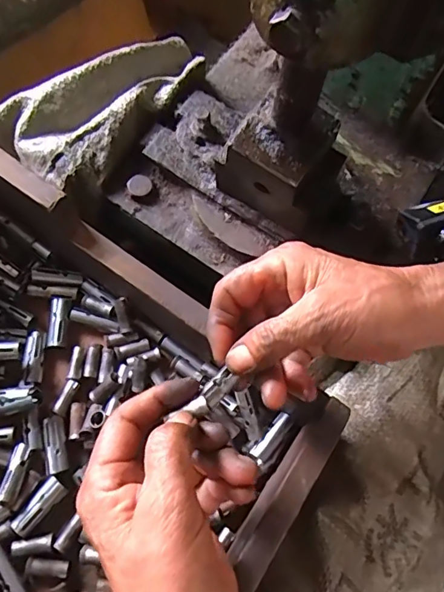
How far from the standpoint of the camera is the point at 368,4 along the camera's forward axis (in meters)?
0.18

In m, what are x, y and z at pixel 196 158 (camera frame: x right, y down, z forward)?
(-0.019, -0.103, 0.353)

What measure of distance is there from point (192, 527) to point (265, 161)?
20.5 cm

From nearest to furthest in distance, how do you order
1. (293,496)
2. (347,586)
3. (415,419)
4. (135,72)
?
1. (293,496)
2. (347,586)
3. (415,419)
4. (135,72)

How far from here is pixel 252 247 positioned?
1.125ft

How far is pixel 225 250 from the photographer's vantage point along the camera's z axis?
34.8 cm

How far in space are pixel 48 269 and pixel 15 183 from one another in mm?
71

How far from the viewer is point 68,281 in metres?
0.35

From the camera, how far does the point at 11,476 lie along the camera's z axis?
293 mm

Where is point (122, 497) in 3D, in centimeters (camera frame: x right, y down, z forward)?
(-4.6, 9.3, 21.7)

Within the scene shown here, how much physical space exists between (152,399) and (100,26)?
0.55 m

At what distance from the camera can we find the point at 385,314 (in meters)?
0.24

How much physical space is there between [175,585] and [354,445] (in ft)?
0.60

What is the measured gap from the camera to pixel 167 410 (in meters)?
0.25

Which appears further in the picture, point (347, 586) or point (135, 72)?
point (135, 72)

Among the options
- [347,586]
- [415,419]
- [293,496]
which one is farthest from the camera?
[415,419]

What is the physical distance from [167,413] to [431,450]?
205 mm

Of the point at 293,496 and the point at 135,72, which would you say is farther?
the point at 135,72

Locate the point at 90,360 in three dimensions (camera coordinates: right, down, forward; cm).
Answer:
(-9.4, 4.6, 33.5)

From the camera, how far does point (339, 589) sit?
0.30 meters

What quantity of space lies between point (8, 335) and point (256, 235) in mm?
192

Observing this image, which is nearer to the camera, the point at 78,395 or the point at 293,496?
the point at 293,496

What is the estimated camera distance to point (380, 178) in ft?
1.25
